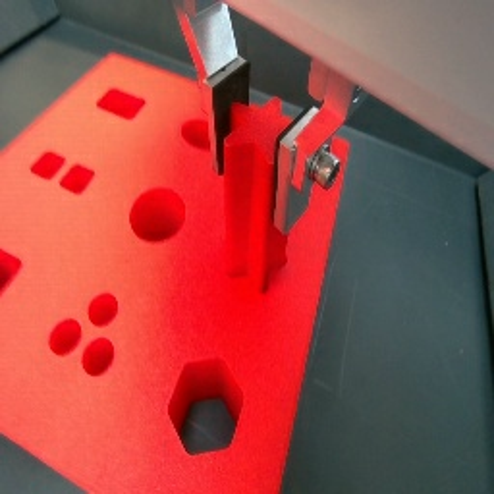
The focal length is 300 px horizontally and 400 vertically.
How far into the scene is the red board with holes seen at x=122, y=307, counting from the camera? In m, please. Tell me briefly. I'd estimate 0.159 meters.
